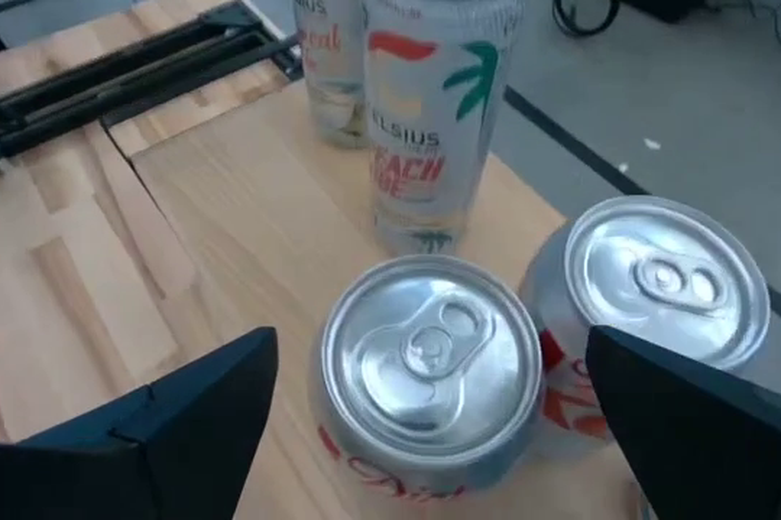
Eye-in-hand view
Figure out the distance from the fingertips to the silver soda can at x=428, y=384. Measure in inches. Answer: 0.5
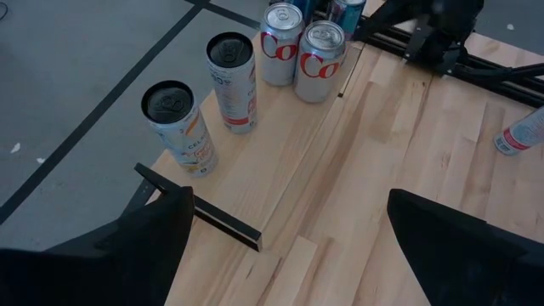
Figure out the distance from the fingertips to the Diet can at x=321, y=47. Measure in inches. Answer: 12.3
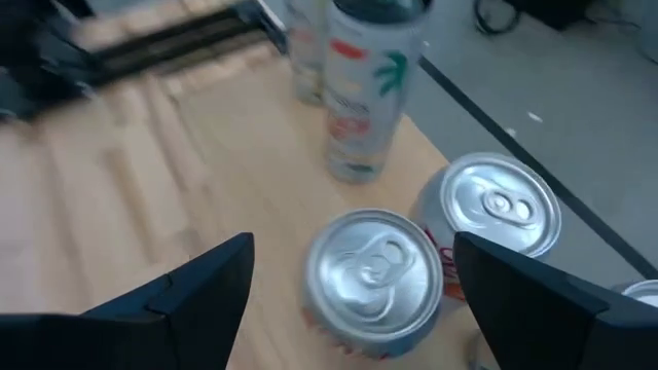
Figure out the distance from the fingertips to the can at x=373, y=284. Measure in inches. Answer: 1.4
